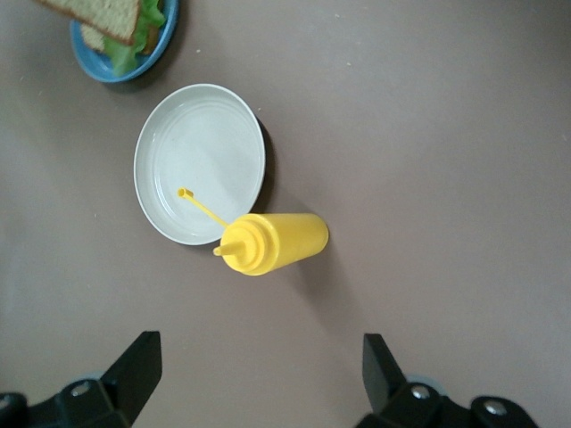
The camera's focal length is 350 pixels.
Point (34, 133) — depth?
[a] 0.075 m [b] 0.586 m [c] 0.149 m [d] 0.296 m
b
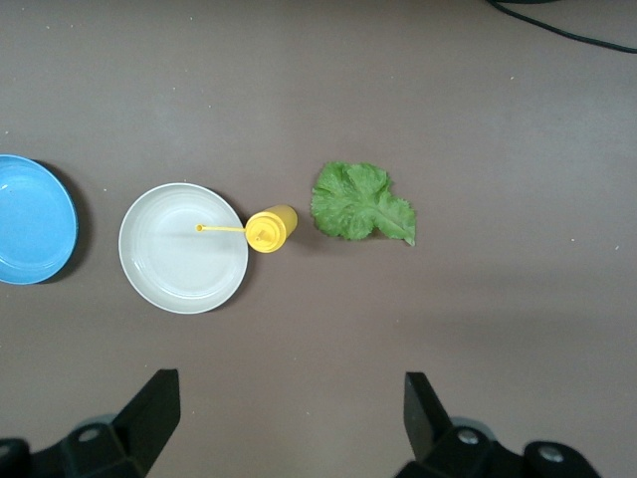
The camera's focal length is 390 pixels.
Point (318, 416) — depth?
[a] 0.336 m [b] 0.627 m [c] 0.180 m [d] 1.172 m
b
